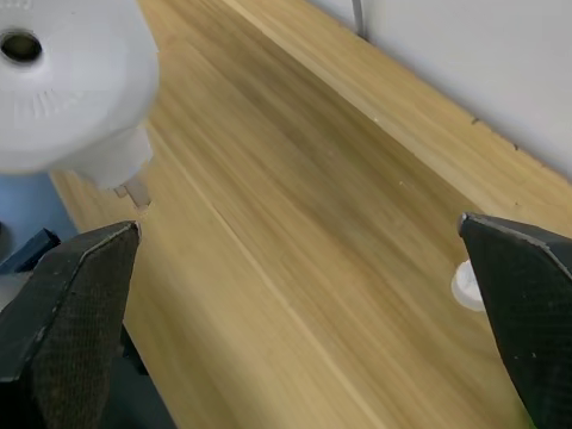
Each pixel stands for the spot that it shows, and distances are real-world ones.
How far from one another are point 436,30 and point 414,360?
223 millimetres

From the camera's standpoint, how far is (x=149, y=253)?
33.9 cm

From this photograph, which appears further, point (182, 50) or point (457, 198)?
point (182, 50)

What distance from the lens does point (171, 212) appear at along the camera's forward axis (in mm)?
352

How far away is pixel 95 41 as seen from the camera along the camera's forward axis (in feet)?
0.32

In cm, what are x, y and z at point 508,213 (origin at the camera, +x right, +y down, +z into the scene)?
(14.0, -0.1, 30.1)

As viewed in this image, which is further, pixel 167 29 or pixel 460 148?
pixel 167 29

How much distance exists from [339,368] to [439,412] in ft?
0.19

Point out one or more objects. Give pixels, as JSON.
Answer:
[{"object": "tiny white cap", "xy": [464, 283]}]

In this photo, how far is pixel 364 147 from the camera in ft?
1.13

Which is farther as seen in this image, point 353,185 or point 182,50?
point 182,50

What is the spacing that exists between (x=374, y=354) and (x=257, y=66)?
0.26m

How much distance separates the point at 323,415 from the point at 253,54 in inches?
11.72

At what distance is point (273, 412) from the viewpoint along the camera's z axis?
10.79 inches

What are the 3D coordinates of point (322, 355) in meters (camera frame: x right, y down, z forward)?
(0.021, 0.083, 0.283)

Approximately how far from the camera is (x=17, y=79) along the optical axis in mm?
96

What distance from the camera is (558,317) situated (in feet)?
0.24

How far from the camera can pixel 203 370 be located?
293 mm
